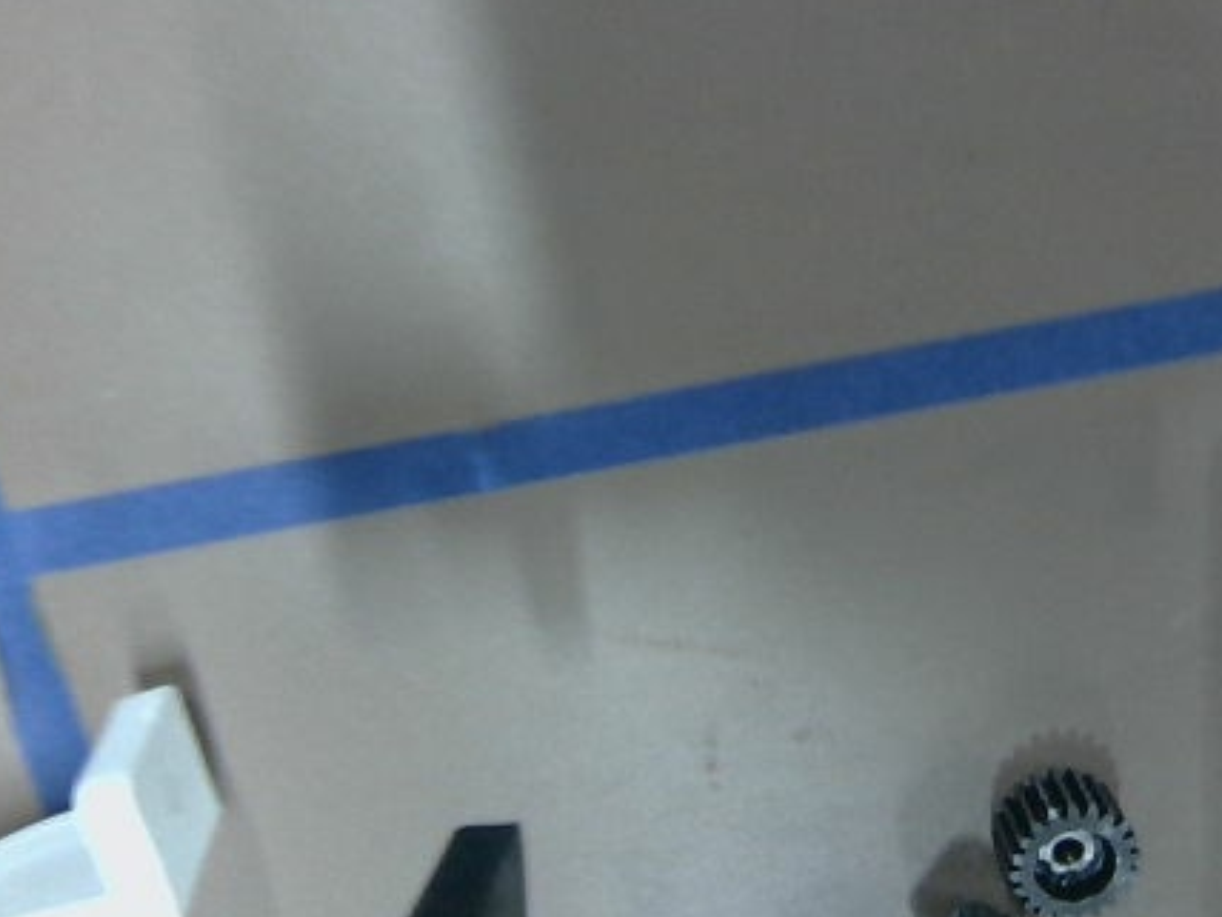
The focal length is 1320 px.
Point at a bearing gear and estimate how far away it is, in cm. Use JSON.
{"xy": [1066, 847], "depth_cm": 21.5}
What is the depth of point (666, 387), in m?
0.193
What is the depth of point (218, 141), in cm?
17.8
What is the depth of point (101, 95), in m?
0.175
